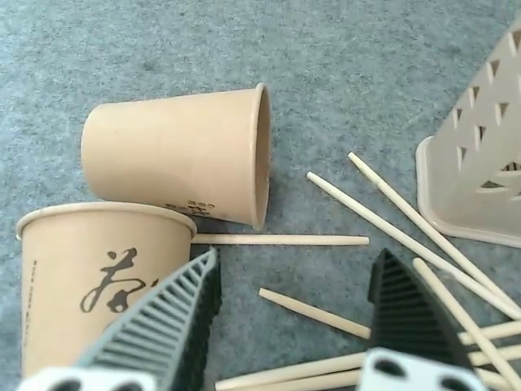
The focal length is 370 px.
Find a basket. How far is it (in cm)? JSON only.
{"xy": [480, 163], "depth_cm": 15.6}
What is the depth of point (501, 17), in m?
0.271
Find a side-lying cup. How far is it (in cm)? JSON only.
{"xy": [175, 155], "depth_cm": 15.4}
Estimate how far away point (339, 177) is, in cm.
21.1
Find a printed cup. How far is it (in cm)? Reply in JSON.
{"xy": [90, 278], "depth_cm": 12.2}
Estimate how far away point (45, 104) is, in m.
0.234
